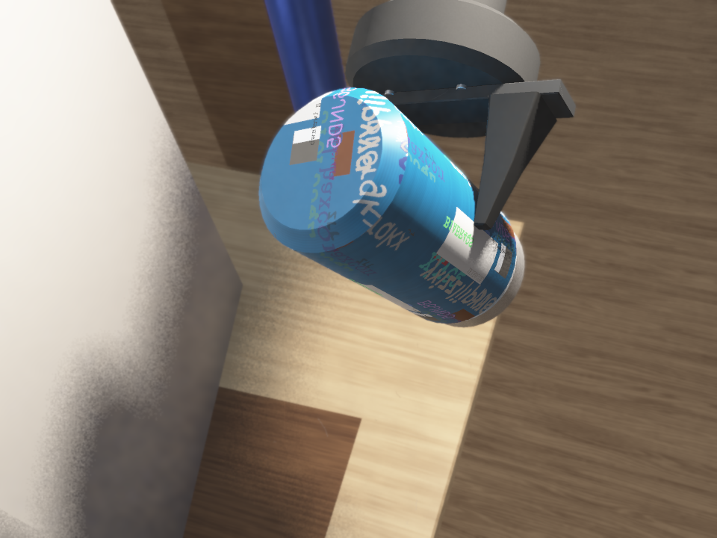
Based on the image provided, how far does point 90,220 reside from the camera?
17.90 inches

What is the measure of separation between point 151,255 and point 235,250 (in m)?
0.237

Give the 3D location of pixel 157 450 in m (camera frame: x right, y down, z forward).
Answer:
(-0.156, 0.141, 0.550)

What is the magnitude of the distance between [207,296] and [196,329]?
0.038 metres

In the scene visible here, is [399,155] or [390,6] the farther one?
[390,6]

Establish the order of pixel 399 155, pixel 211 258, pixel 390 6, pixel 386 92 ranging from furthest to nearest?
pixel 211 258 > pixel 386 92 > pixel 390 6 > pixel 399 155

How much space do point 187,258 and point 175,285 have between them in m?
0.033

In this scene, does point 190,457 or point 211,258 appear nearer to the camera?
point 190,457

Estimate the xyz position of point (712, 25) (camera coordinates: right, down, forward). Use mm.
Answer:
(1137, -784, 2288)

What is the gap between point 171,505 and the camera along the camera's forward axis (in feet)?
1.889

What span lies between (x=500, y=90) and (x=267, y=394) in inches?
17.96

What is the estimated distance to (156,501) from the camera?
54.9cm

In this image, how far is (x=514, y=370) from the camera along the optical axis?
1.670m

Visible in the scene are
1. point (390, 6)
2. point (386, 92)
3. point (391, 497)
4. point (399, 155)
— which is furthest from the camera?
point (391, 497)

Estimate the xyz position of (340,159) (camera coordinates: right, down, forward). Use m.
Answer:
(-0.006, -0.036, 0.235)

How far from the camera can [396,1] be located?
27.6 cm

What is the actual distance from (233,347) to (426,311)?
43.4 centimetres

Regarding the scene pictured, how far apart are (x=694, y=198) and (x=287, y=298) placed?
1.529 metres

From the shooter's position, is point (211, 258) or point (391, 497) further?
point (211, 258)

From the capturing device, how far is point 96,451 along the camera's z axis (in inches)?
18.23

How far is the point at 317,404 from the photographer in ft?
2.145

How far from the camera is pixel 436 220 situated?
0.249 metres

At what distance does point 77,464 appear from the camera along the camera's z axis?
1.446 ft
